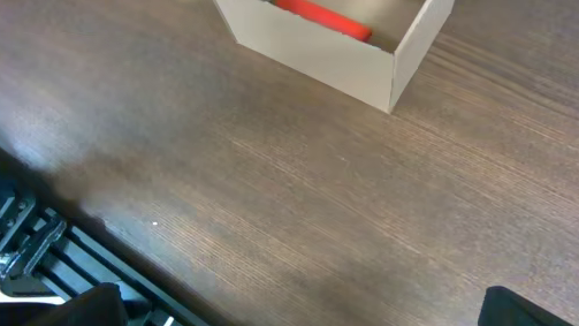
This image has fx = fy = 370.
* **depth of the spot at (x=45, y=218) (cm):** 38.8
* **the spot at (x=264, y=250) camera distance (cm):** 35.2
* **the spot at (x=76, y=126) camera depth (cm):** 44.0
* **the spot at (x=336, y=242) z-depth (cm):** 34.0
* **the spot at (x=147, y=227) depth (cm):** 38.3
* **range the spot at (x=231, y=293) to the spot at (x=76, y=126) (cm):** 27.0
